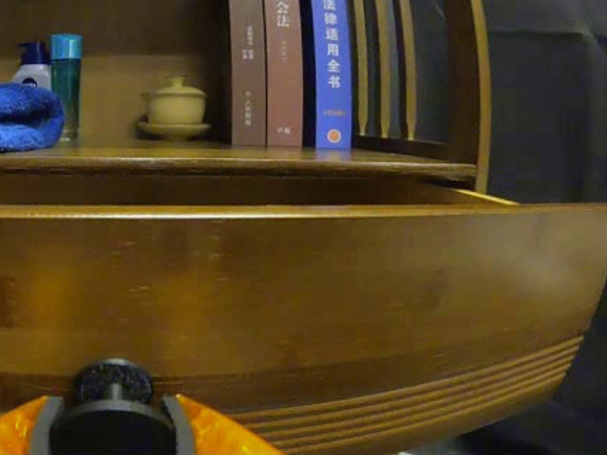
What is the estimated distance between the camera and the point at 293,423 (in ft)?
0.510

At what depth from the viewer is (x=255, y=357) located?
0.144m

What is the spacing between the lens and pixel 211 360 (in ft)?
0.453

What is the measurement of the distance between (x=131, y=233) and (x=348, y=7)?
1.487 ft

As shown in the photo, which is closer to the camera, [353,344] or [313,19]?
[353,344]

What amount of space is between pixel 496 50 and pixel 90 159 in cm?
86.5

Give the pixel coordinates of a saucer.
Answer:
[174,132]

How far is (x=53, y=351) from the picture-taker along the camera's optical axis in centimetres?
11.9

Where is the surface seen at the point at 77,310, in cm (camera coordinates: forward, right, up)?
(11.9, -6.3, -2.8)

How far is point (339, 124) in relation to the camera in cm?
47.1

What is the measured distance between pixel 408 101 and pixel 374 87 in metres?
0.087

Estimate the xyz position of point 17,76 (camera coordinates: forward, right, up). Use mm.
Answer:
(451, -327, 214)

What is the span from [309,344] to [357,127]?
0.400 metres

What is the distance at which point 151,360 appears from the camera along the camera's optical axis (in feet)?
0.429

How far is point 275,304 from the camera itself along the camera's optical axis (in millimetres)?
142

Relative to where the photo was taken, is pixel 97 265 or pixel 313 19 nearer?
pixel 97 265

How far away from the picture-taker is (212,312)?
5.30 inches

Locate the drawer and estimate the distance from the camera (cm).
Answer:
(121,303), 12.4 cm

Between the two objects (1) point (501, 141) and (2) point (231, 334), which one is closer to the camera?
(2) point (231, 334)
